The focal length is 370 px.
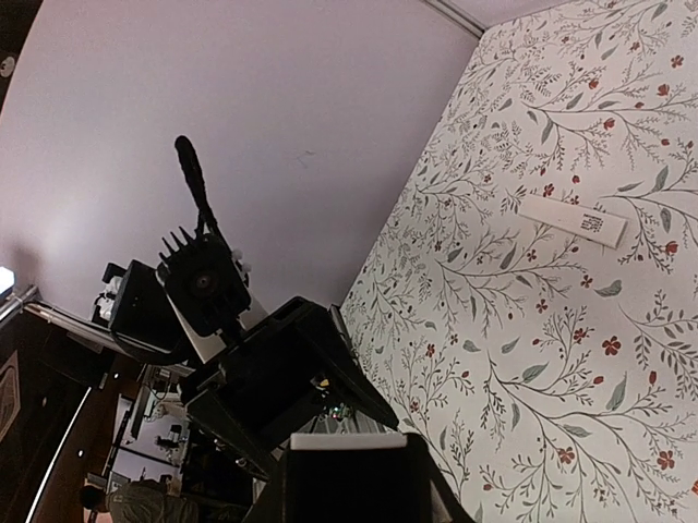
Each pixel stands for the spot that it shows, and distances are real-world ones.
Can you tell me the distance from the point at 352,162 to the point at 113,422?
5.020 m

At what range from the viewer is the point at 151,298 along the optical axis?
0.771 ft

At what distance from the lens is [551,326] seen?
0.312 m

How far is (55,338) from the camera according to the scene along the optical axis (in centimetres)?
81.0

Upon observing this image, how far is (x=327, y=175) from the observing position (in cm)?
76.2

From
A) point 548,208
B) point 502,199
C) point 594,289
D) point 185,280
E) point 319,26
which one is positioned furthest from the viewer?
point 319,26

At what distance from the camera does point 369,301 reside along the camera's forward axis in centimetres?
70.1

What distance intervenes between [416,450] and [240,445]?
11.5 cm

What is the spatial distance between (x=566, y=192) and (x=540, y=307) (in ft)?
0.420

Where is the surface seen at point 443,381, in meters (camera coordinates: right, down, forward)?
(0.111, 0.147, 0.423)

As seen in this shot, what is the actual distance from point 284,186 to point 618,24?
65.9 cm

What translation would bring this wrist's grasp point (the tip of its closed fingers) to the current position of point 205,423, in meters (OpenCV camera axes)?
(-0.075, 0.031, 0.075)

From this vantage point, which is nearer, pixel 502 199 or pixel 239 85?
pixel 502 199

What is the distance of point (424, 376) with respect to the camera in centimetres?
46.0

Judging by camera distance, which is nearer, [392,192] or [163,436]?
[392,192]

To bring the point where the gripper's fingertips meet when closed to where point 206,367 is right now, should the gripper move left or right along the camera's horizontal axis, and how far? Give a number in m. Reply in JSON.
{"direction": "left", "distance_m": 0.088}

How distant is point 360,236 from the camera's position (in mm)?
819

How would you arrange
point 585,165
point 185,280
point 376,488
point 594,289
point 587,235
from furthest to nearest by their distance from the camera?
point 585,165 → point 587,235 → point 594,289 → point 185,280 → point 376,488

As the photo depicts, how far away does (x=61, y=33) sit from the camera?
0.526 m

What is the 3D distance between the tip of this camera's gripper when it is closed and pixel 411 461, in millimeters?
22

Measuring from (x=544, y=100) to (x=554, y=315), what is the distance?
0.298m

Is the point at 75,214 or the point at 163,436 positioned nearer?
the point at 75,214

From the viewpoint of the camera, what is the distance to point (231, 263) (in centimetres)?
17.5

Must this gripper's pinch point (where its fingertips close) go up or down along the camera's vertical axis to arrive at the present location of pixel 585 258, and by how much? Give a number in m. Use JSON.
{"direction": "up", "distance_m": 0.054}

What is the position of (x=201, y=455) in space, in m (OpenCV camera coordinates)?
(-1.494, 1.960, 3.161)

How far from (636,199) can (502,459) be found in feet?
0.881

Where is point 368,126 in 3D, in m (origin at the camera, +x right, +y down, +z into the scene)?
(0.036, -0.277, 0.743)
